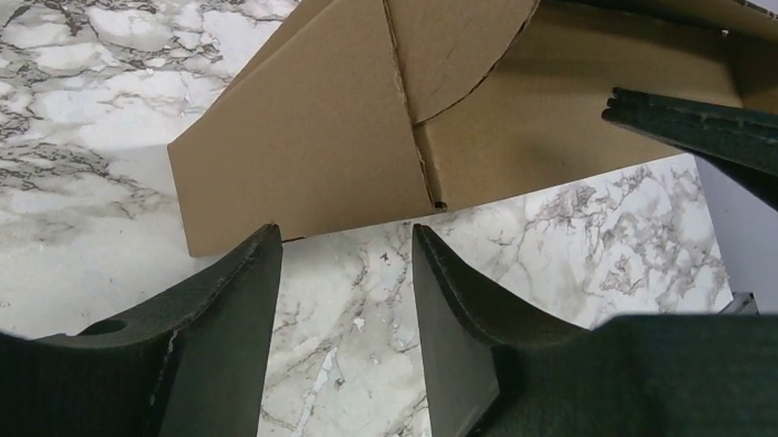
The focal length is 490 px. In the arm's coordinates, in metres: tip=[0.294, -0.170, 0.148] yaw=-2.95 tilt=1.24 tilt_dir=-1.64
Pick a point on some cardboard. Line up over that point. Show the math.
Cardboard: at (411, 105)
Spot straight below the gripper: (345, 235)
Offset right in the picture ≈ -0.012 m, after correcting for the viewing angle (in raw pixels, the point is right of the landing spot)
Offset up in the picture ≈ 0.025 m
Picture right, in the arm's axes = (cos(yaw), sin(yaw)) = (cos(-2.95), sin(-2.95)) = (-0.982, -0.190)
Picture up, in the arm's axes = (-sin(yaw), cos(yaw)) = (0.190, -0.982)
Move = offset right × picture right + offset up × picture up = -0.012 × (-0.982, -0.190) + 0.025 × (0.190, -0.982) = (0.017, -0.022) m
New position = tip + move = (0.294, -0.170) + (0.017, -0.022) = (0.311, -0.192) m
Distance to move = √(0.017² + (-0.022)²) = 0.028 m
Lined up before moving (within 0.02 m)? 0.028 ≥ 0.02, so no
